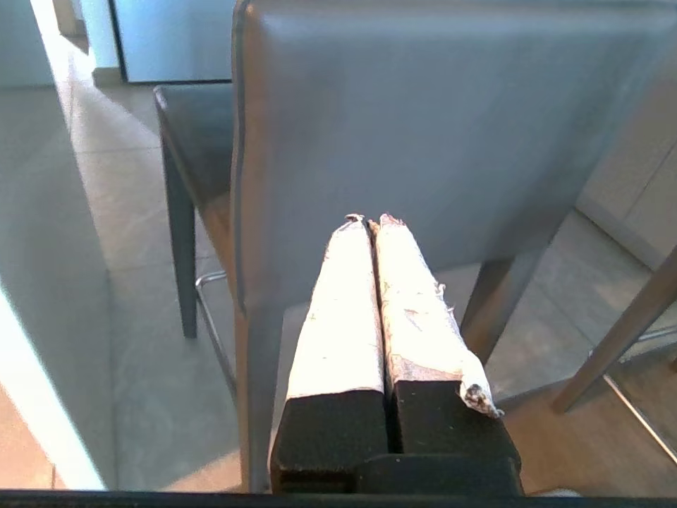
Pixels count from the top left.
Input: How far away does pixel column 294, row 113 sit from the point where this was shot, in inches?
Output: 11.3 in
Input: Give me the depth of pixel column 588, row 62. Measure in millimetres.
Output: 359 mm
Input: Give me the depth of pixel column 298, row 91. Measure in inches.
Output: 10.9 in
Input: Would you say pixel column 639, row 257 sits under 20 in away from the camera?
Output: no
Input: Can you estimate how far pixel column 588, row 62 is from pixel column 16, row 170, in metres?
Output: 0.569 m
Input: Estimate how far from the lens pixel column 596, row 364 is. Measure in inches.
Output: 35.0 in
